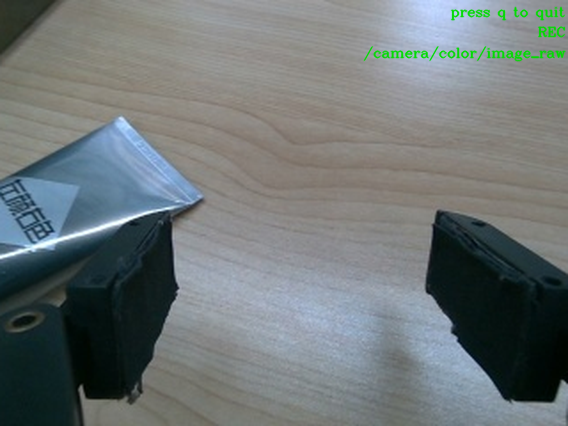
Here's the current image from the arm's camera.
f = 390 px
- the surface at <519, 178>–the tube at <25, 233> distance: 185 mm
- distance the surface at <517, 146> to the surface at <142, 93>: 173 mm
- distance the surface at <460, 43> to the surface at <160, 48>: 156 mm
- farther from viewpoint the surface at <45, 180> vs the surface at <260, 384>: the surface at <45, 180>
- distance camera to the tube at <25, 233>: 129 mm
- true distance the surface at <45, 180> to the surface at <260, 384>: 109 mm
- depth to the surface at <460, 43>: 196 mm
